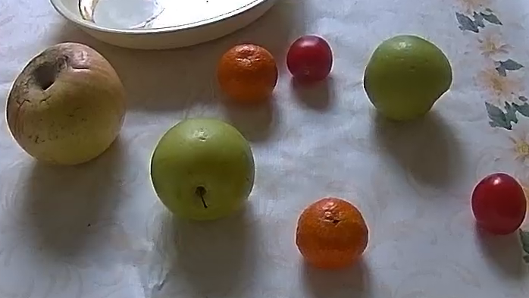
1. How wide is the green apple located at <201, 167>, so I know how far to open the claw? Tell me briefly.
roughly 5.3 cm
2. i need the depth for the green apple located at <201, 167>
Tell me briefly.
Its depth is about 27.6 cm.
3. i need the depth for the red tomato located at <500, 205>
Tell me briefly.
Somewhere near 28.3 cm.
